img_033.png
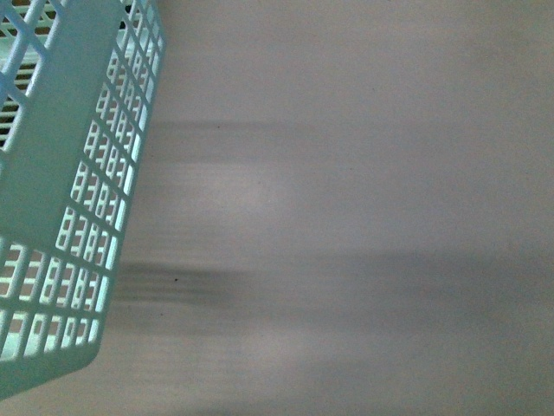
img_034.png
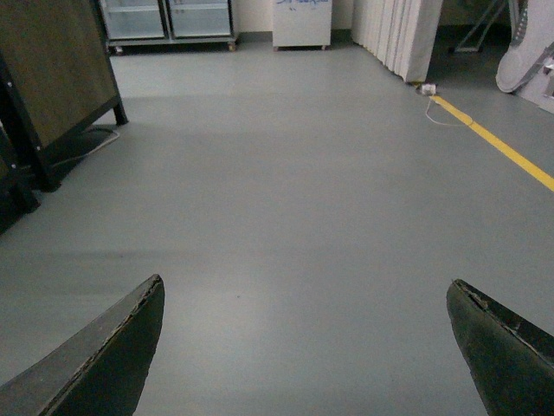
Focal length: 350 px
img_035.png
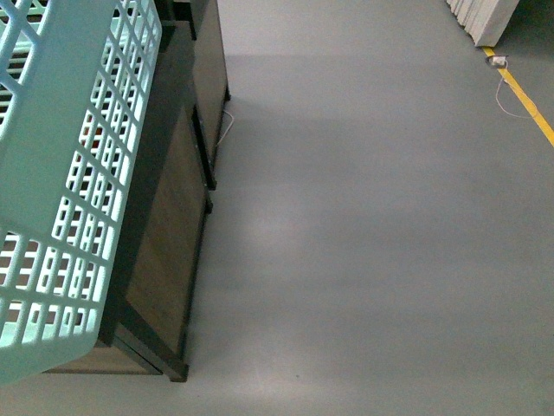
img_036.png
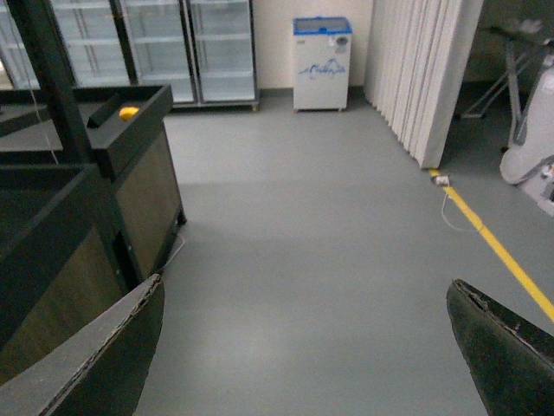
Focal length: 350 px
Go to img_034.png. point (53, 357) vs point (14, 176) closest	point (53, 357)
